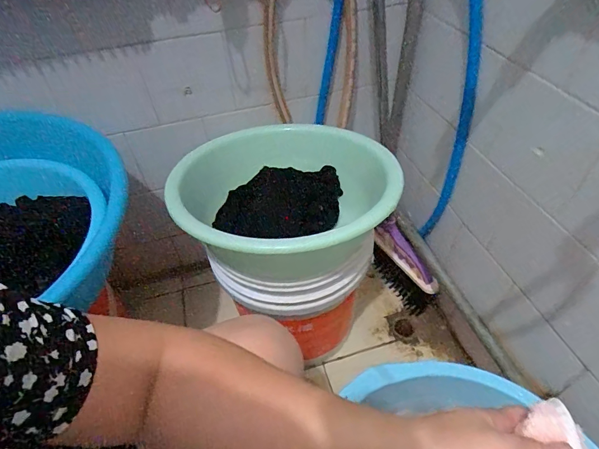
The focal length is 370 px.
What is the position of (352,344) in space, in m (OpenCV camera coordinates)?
(0.127, 0.285, 0.880)

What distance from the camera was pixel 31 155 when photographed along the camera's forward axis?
597 mm

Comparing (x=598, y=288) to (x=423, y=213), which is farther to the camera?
(x=423, y=213)

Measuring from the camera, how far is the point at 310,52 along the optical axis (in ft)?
2.304

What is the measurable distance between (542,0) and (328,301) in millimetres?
484

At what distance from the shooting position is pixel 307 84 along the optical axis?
757 mm

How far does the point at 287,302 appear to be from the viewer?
58.9cm

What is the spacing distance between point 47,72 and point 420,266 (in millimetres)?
823

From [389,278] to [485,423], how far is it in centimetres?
71.6

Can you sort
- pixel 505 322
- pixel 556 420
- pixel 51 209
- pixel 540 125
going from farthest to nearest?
pixel 505 322
pixel 51 209
pixel 540 125
pixel 556 420

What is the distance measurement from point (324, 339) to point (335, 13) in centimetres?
62.5

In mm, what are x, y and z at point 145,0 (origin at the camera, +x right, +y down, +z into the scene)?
(-214, -312, 514)

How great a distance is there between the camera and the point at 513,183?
22.93 inches

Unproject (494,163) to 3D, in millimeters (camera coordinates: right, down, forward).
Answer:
(319, -100, 602)

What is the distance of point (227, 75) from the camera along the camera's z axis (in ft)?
2.277

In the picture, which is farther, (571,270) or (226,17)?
(226,17)

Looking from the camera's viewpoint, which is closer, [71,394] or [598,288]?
[71,394]

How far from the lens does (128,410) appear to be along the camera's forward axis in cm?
26.5

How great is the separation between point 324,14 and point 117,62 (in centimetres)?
37.0

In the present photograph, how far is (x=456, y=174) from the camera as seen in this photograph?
0.690 meters

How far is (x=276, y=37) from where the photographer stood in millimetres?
643

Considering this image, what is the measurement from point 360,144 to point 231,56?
28.3cm

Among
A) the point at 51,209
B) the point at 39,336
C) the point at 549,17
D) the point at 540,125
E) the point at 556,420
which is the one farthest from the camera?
the point at 51,209
